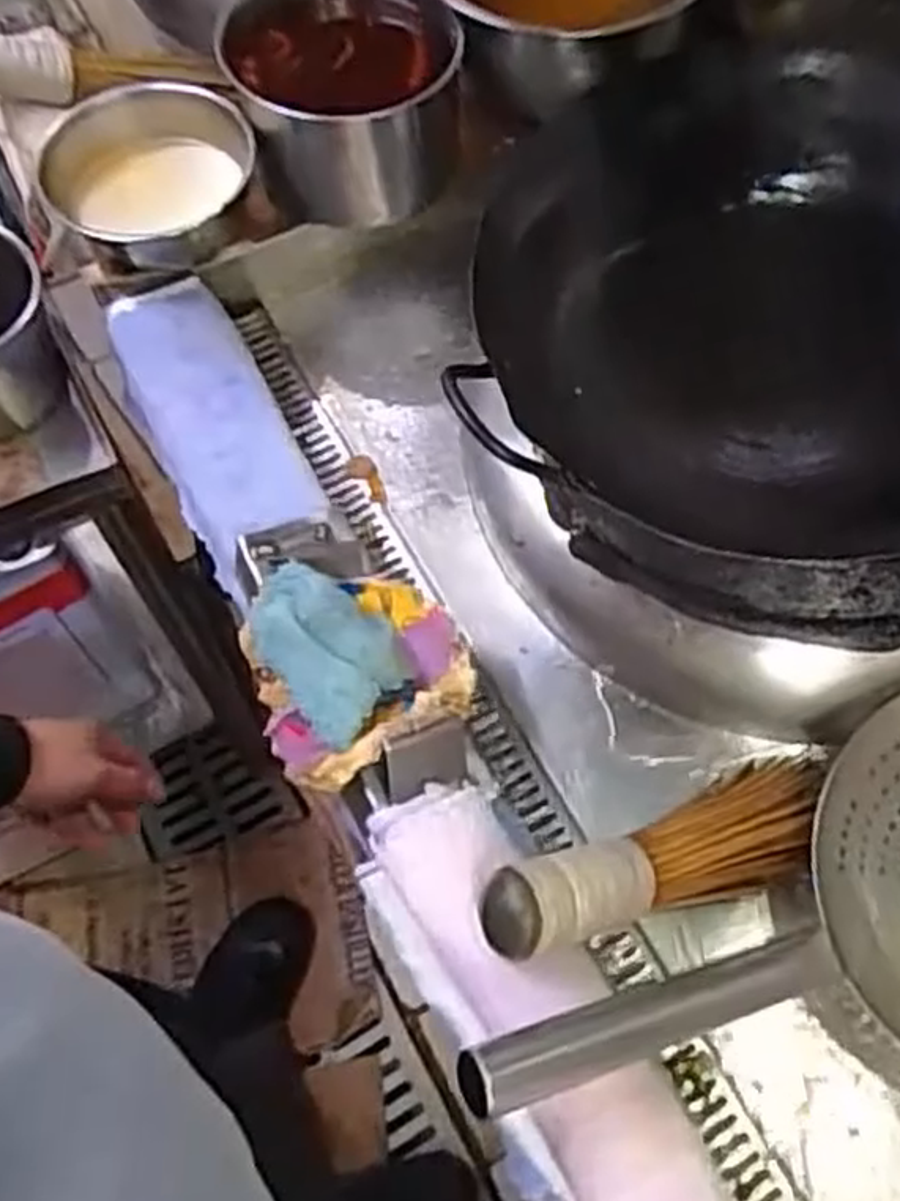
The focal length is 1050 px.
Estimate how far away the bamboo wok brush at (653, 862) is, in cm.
65.0
